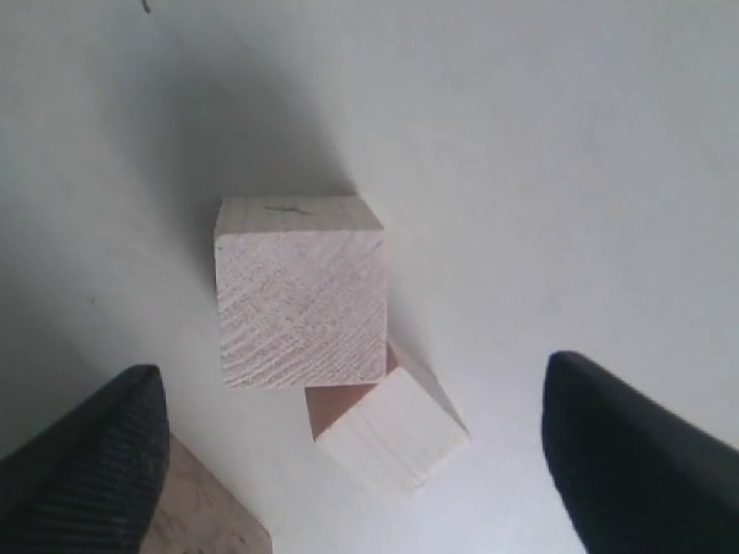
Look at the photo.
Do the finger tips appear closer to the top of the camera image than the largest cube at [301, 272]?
No.
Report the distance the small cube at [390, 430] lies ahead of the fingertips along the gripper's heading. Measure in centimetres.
6.7 centimetres.
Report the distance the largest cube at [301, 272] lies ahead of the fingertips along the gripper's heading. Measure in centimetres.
5.8 centimetres.
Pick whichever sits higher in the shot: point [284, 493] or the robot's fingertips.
The robot's fingertips are higher in the shot.
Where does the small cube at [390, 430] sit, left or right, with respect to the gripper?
Easy: right.
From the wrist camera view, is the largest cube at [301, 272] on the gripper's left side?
yes
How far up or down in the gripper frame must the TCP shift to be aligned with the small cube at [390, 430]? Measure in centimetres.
Move the gripper 5.9 centimetres down.
